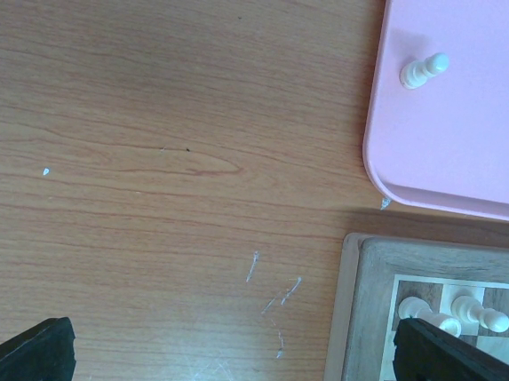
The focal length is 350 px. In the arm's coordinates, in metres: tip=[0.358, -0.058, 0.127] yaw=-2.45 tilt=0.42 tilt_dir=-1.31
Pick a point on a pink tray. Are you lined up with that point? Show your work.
Pink tray: at (441, 142)
Going straight down, the gripper lands at: (199, 263)
Offset right in the image: about 0.158 m
Offset up in the image: about 0.075 m
Image right, in the arm's axes = (cos(yaw), sin(yaw)) = (cos(-2.45), sin(-2.45)) = (-0.770, -0.638)
Image up, in the arm's axes = (-sin(yaw), cos(yaw)) = (0.638, -0.770)
Move = offset right * image right + offset up * image up = 0.158 * (-0.770, -0.638) + 0.075 * (0.638, -0.770) = (-0.074, -0.159) m
Target = tip + move = (0.358, -0.058) + (-0.074, -0.159) = (0.284, -0.217) m
Distance to move = sqrt((-0.074)^2 + (-0.159)^2) = 0.175 m
Lined up (within 0.02 m)? 0.175 >= 0.02, so no
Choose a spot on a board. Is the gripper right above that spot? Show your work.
Board: at (384, 270)
Going straight down, the gripper lands at: (199, 263)
Offset right in the image: about 0.104 m
Offset up in the image: about -0.003 m
Image right, in the arm's axes = (cos(yaw), sin(yaw)) = (cos(-2.45), sin(-2.45)) = (-0.770, -0.638)
Image up, in the arm's axes = (-sin(yaw), cos(yaw)) = (0.638, -0.770)
Move = offset right * image right + offset up * image up = 0.104 * (-0.770, -0.638) + (-0.003) * (0.638, -0.770) = (-0.082, -0.064) m
Target = tip + move = (0.358, -0.058) + (-0.082, -0.064) = (0.276, -0.122) m
Distance to move = sqrt((-0.082)^2 + (-0.064)^2) = 0.104 m
Lined up (within 0.02 m)? 0.104 >= 0.02, so no
